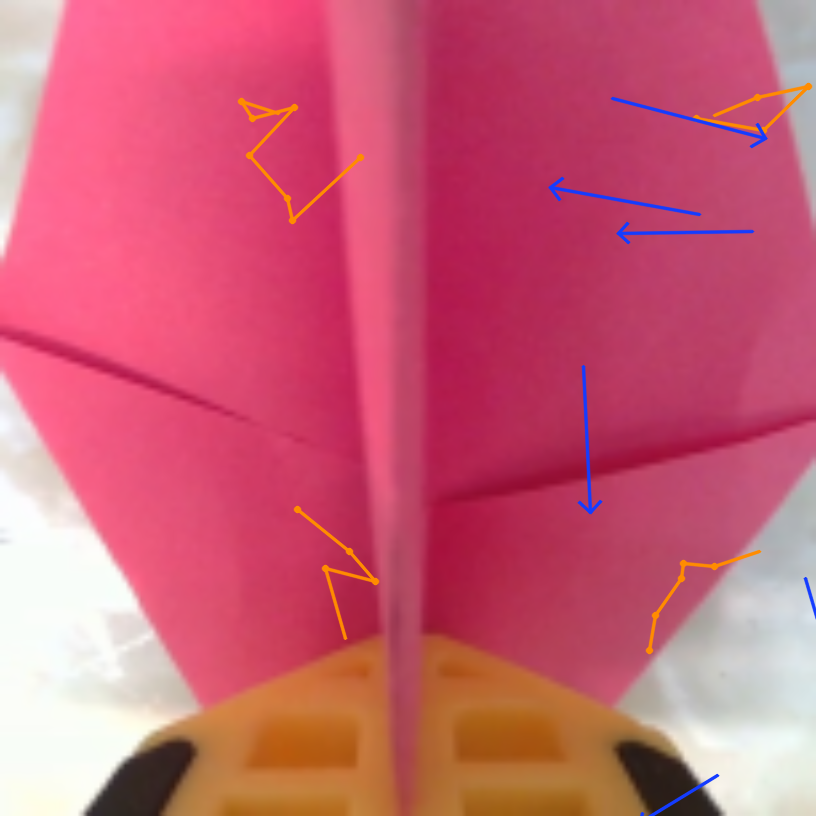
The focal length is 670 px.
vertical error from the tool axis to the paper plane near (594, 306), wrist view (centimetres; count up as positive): 4.9
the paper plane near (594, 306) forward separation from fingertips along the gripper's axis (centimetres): 1.0
